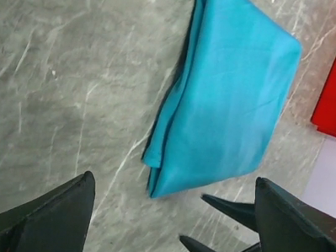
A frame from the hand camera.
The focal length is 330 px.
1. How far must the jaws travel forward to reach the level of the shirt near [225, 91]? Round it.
approx. 0.18 m
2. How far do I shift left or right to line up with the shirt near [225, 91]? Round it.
right by 0.04 m
